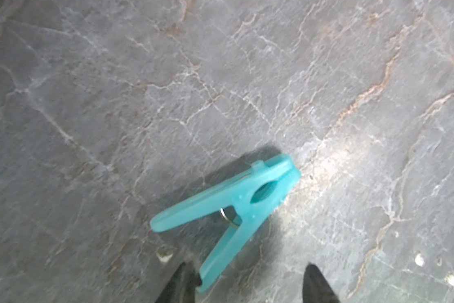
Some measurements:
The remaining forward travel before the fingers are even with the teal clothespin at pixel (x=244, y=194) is 1.5 cm.
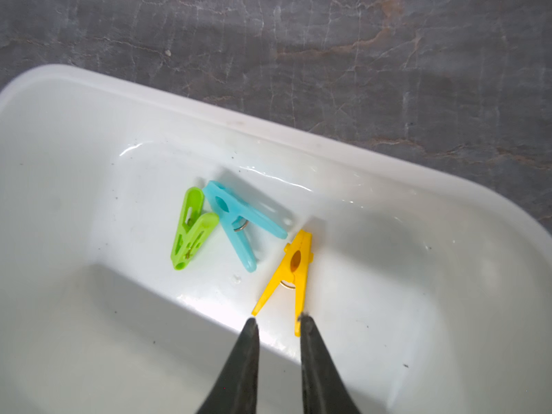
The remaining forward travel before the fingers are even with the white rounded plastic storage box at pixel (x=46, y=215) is 5.6 cm.
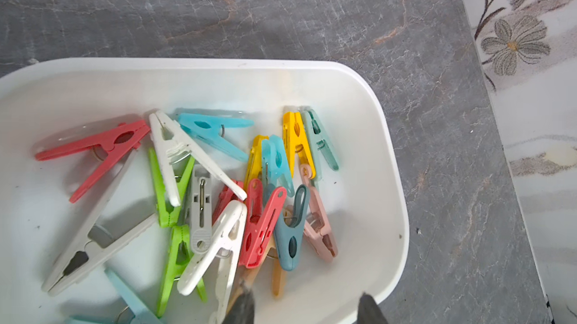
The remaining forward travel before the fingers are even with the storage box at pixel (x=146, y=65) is 8.1 cm.
